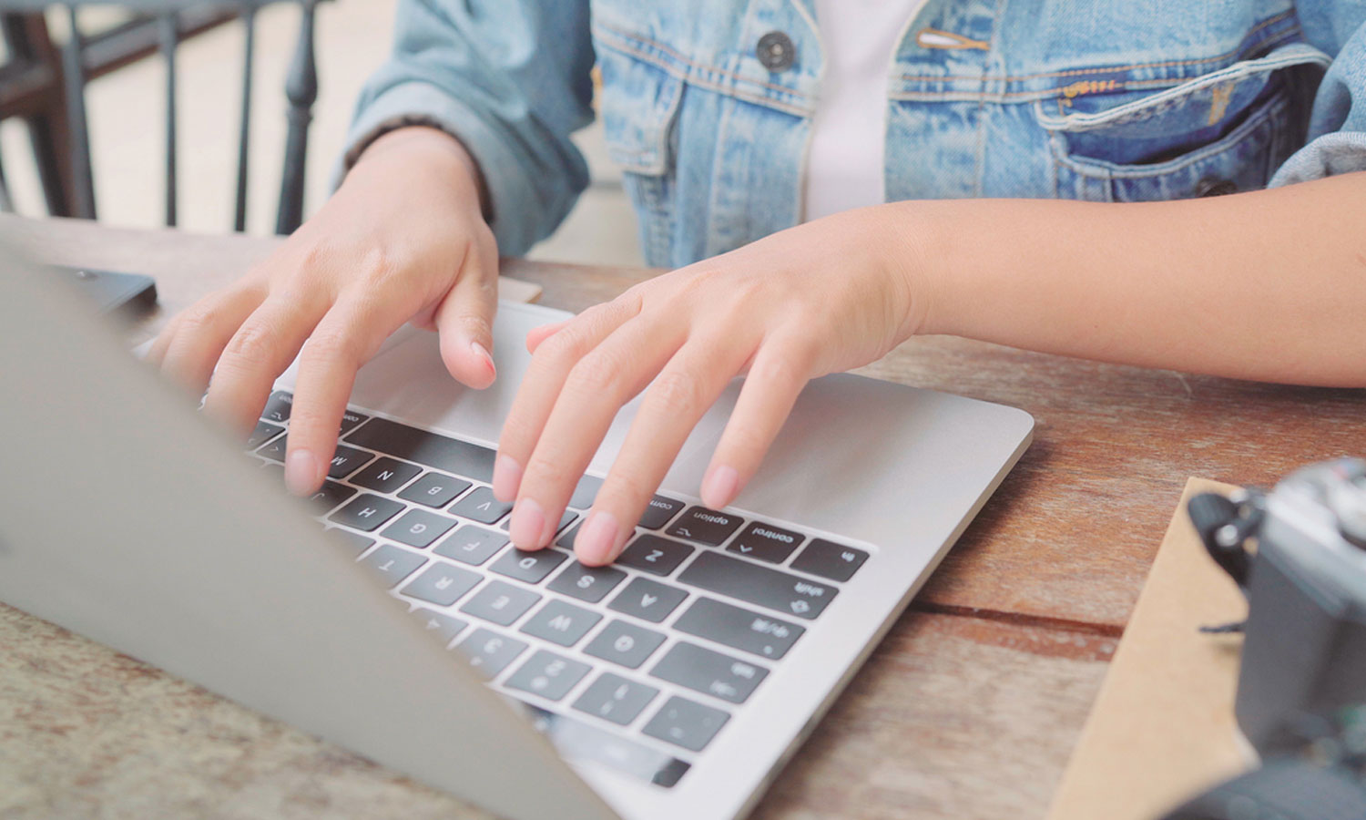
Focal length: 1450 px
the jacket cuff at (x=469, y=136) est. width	9.5 centimetres.
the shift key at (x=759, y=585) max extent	4.0 centimetres.
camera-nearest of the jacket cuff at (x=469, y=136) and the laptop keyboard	The laptop keyboard.
